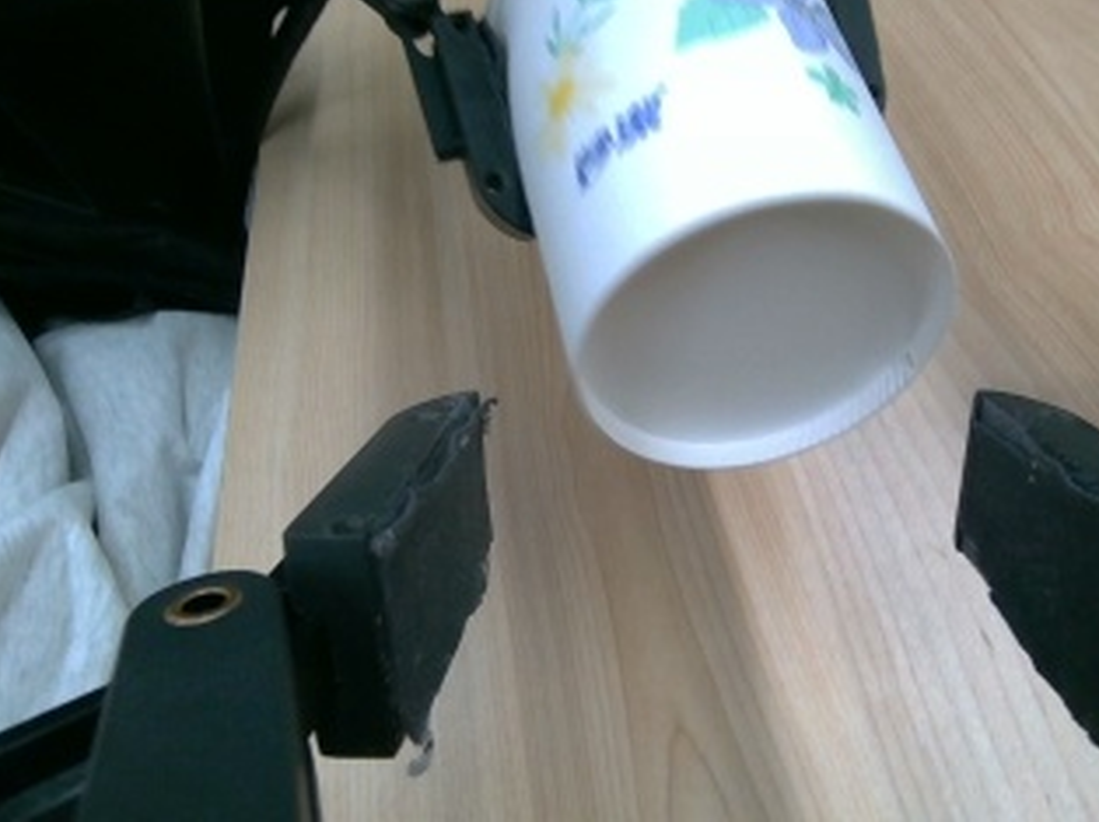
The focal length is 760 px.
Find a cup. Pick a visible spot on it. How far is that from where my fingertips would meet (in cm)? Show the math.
Where the fingertips would meet: pixel (723, 445), depth ≈ 11.2 cm
Cup: pixel (743, 253), depth ≈ 9.9 cm
Forward = object depth - fingertip depth = 9.9 - 11.2 = -1.3 cm
Right of the fingertips ≈ 0.2 cm
Down from the fingertips ≈ -2.6 cm
Total distance = √(forward² + right² + down²) = √((-1.3)² + 0.2² + (-2.6)²) = 2.9 cm
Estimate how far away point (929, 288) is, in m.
0.109
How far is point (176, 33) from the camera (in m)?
0.262
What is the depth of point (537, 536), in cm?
22.4
